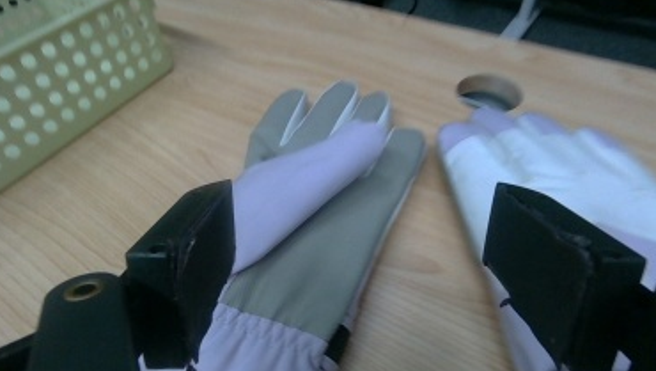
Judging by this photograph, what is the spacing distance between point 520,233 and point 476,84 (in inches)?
10.67

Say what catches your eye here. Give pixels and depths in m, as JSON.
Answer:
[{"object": "white glove", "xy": [568, 181], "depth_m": 0.202}, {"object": "grey-palmed glove", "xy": [328, 270], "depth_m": 0.196}]

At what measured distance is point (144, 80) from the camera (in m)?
0.334

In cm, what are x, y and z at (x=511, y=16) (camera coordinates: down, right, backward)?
(-67.7, 73.6, -155.7)

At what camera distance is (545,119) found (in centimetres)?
24.9

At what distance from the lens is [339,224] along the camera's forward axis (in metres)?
0.214

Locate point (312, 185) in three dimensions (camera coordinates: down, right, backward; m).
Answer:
(0.000, -0.008, -0.197)

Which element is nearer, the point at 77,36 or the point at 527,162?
the point at 527,162

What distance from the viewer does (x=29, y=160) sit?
278 millimetres

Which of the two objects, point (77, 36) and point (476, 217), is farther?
point (77, 36)

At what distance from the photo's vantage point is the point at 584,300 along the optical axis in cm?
6.7

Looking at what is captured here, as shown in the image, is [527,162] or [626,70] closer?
[527,162]

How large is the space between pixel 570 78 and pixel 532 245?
297mm

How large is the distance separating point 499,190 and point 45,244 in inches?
10.60

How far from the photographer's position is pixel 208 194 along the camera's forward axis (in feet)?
0.296

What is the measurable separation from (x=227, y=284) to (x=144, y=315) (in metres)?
0.120

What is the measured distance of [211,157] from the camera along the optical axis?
11.09 inches

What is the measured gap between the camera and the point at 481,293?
0.672 ft
